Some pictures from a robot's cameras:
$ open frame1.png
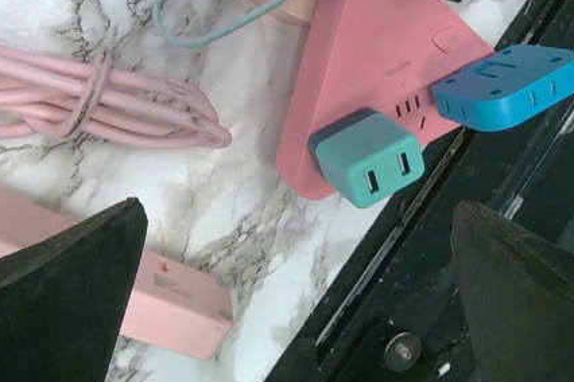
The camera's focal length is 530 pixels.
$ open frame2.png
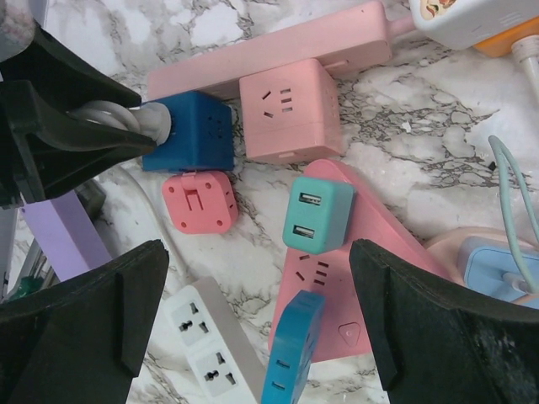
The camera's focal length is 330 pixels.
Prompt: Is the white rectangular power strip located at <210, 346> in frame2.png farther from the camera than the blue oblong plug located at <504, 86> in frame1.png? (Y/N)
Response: Y.

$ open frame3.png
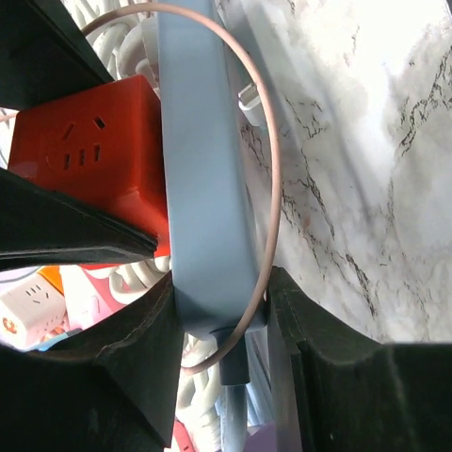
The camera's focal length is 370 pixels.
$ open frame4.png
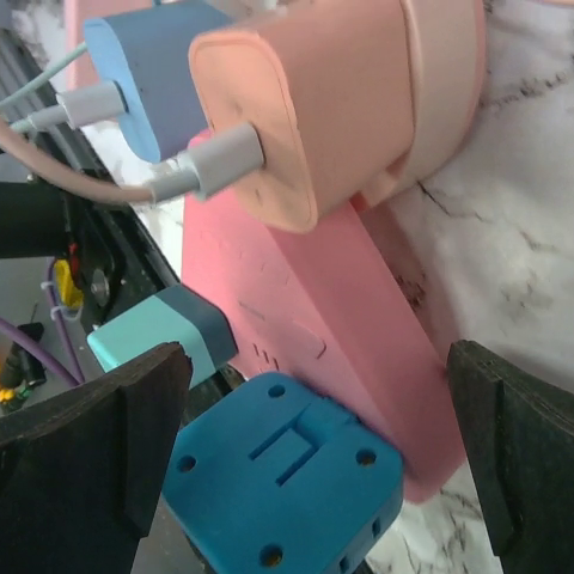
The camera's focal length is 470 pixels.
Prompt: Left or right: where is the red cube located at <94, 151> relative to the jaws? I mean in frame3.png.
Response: Left.

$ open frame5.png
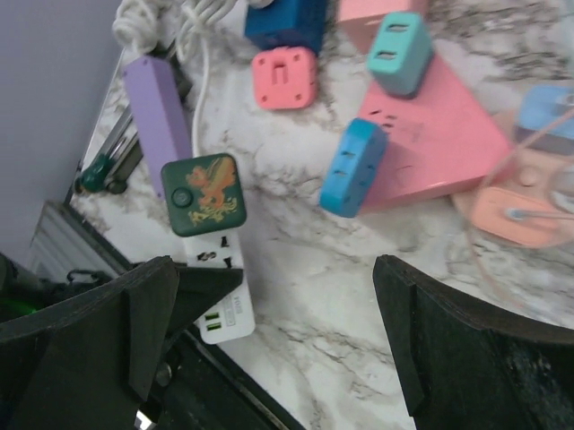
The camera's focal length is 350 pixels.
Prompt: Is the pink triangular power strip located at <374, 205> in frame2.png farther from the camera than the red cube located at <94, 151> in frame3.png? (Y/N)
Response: Y.

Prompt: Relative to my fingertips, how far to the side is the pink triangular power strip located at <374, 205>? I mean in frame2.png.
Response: Right 70mm.

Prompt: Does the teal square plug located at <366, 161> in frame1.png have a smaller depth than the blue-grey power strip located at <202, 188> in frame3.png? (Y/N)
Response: N.

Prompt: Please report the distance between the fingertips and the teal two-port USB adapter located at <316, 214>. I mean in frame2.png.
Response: 42mm.

